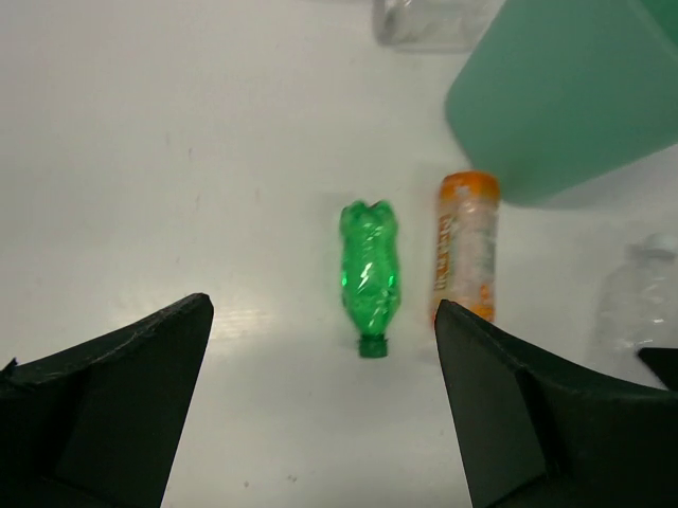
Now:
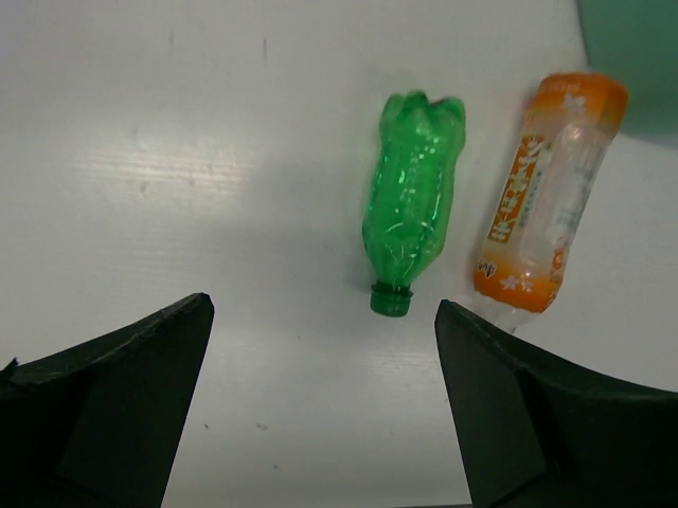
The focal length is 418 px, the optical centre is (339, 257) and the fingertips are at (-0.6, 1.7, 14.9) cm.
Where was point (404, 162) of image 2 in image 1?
[360, 247]
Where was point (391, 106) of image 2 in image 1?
[344, 214]
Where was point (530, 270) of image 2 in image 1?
[466, 303]
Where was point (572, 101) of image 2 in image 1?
[461, 188]
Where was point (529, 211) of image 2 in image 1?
[454, 263]
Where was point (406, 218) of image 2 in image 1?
[370, 282]
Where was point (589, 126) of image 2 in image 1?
[475, 201]
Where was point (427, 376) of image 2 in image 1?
[416, 407]
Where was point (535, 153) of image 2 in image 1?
[448, 226]
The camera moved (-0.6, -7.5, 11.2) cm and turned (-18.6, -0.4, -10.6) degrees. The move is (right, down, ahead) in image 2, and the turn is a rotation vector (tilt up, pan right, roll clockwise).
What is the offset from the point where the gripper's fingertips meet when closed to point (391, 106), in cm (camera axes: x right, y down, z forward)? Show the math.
Same point in image 1: (344, 214)
Lens distortion: small
Corrected for the turn = (344, 214) rotated by (18.6, 0.4, 10.6) degrees = (369, 70)
Parallax in y = 70 - 106 = -36 px
Pixels from centre = 70 - 257 = -187 px
Depth = (focal length * move down - pixels from centre * move ahead) / parallax = (418 * (-7.5) - (-187) * 11.2) / (-36) = (-3135 - (-2094.4)) / (-36) = -1040.6 / (-36) = 28.9 cm
Right of the camera ≈ 3.7 cm
Down from the camera ≈ -10.6 cm
From the fingertips = (right, down, depth) - fingertips = (3.7, -10.6, 28.9) - (-0.6, 1.7, 14.9) = (4.3, -12.3, 14.0) cm
Is that point where the fingertips would close? no
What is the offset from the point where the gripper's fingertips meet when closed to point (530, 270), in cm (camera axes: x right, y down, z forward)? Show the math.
Same point in image 1: (466, 303)
Lens distortion: small
Corrected for the turn = (466, 303) rotated by (18.6, 0.4, 10.6) degrees = (472, 190)
Parallax in y = 190 - 270 = -80 px
Pixels from centre = 190 - 257 = -67 px
Depth = (focal length * move down - pixels from centre * move ahead) / parallax = (418 * (-7.5) - (-67) * 11.2) / (-80) = (-3135 - (-750.4)) / (-80) = -2384.6 / (-80) = 29.8 cm
Right of the camera = (x - centre x) * depth / focal length = (530 - 339) * 29.8 / 418 = 13.6 cm
Down from the camera = (y - centre y) * depth / focal length = (270 - 257) * 29.8 / 418 = 0.9 cm
From the fingertips = (right, down, depth) - fingertips = (13.6, 0.9, 29.8) - (-0.6, 1.7, 14.9) = (14.2, -0.8, 14.9) cm
Is that point where the fingertips would close? no
